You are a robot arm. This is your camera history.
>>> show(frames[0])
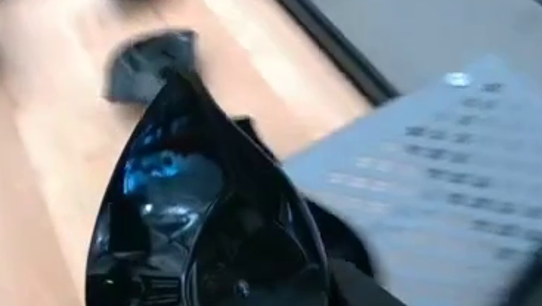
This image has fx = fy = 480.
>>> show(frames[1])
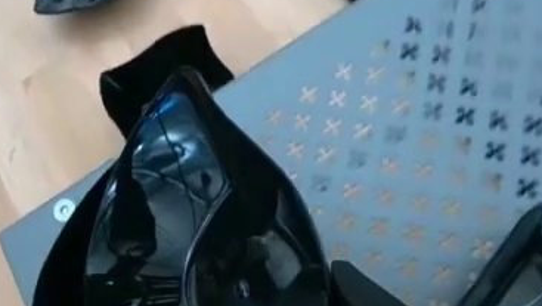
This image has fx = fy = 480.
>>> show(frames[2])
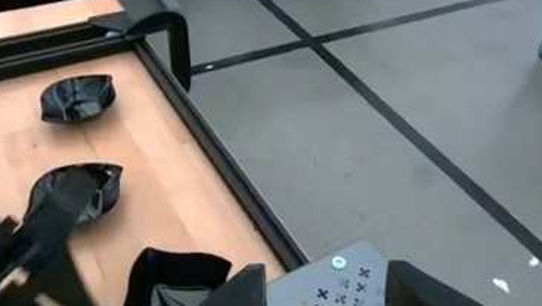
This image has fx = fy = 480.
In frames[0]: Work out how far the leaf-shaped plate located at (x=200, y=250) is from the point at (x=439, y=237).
5.1 inches.
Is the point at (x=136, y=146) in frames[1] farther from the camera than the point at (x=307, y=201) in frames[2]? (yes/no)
No.
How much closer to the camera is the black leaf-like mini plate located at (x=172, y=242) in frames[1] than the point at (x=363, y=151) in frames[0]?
4.6 inches.
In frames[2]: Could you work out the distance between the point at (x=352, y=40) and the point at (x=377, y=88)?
15.7 inches.
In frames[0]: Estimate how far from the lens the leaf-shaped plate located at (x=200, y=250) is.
4.6 inches.
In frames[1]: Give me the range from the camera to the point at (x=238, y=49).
14.9 inches.
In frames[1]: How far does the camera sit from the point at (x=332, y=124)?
6.9 inches.
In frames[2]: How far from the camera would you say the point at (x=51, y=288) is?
12.9 inches.
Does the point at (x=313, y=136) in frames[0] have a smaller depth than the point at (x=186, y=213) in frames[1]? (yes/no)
No.
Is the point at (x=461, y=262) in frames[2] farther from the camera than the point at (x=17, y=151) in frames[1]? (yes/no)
Yes.
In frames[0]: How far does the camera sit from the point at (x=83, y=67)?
20.7 inches.
